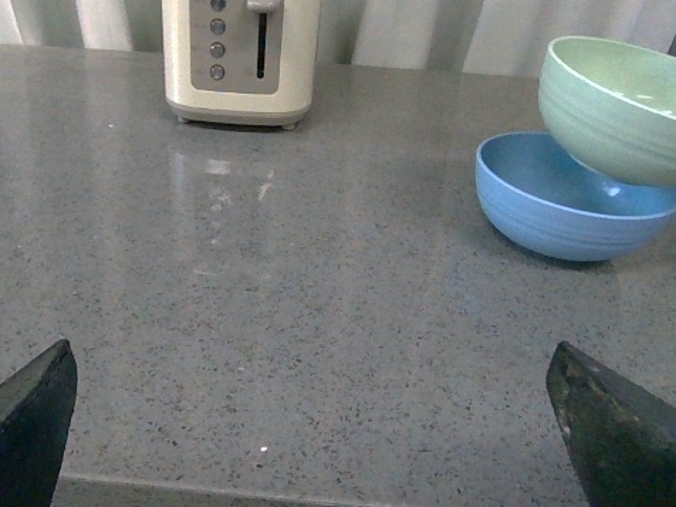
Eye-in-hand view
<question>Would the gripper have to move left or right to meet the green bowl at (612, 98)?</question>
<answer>right</answer>
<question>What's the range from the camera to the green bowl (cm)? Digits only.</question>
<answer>32.5</answer>
